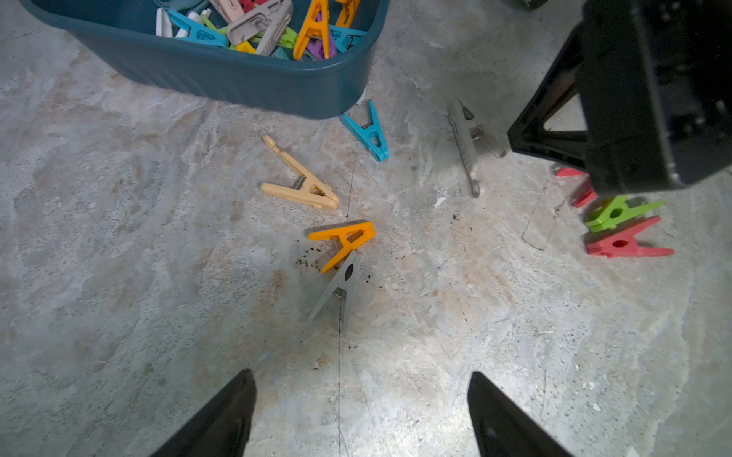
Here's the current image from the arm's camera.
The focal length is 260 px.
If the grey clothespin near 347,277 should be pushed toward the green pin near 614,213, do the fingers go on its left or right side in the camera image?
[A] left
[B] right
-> [A] left
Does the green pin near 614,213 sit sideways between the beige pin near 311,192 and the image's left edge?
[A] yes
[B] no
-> [B] no
